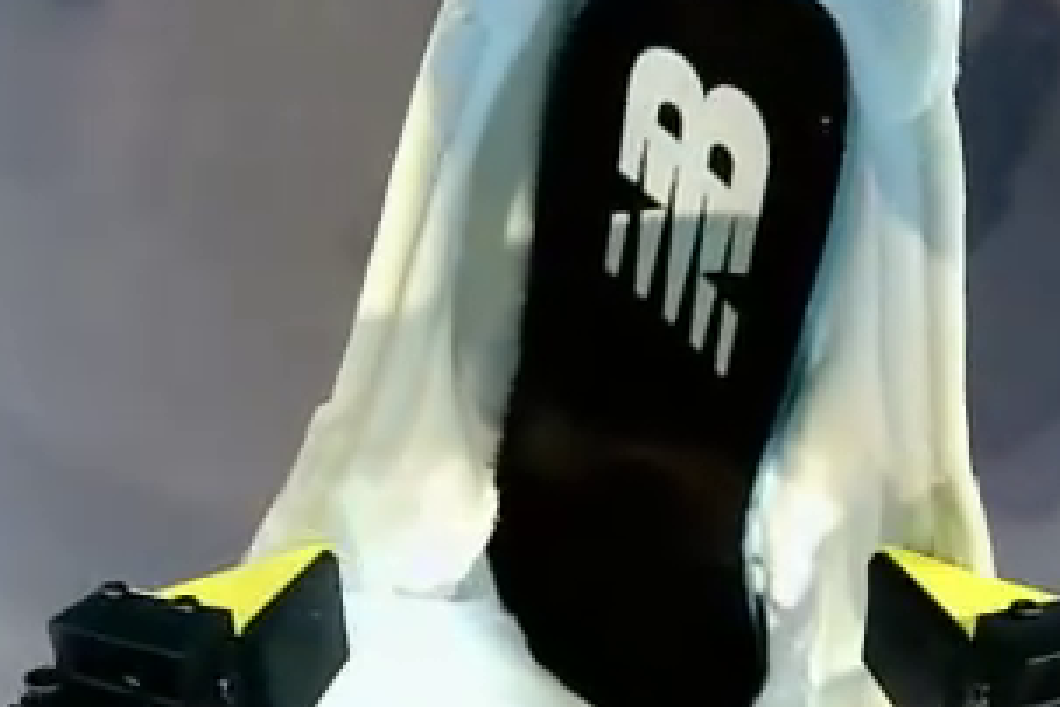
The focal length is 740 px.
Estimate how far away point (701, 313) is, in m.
0.14
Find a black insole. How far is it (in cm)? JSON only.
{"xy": [694, 110], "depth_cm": 13.1}
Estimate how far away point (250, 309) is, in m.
0.19
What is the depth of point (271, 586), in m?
0.09
